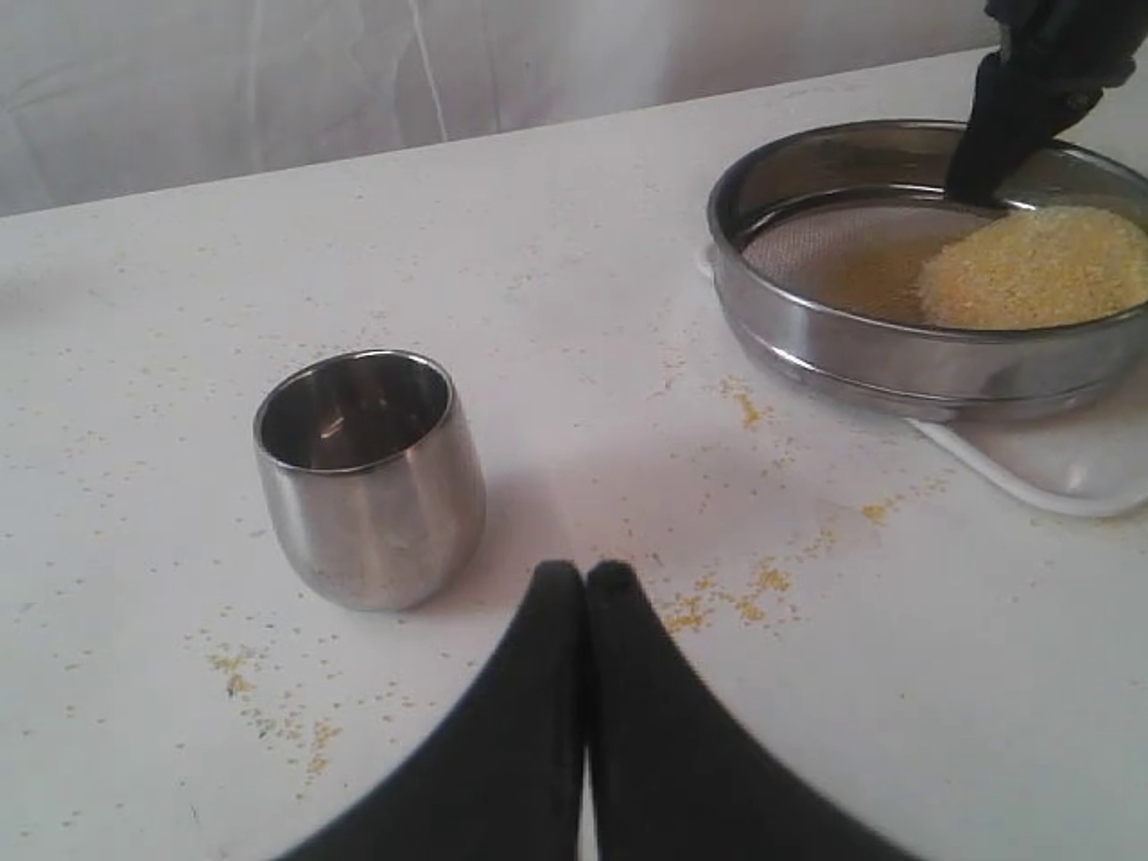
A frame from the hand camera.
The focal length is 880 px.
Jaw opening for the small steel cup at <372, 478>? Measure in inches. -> I'd say 2.7 inches.
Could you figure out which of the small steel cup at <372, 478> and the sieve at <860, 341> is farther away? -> It's the sieve.
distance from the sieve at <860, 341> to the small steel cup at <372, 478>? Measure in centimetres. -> My estimate is 19.8 centimetres.
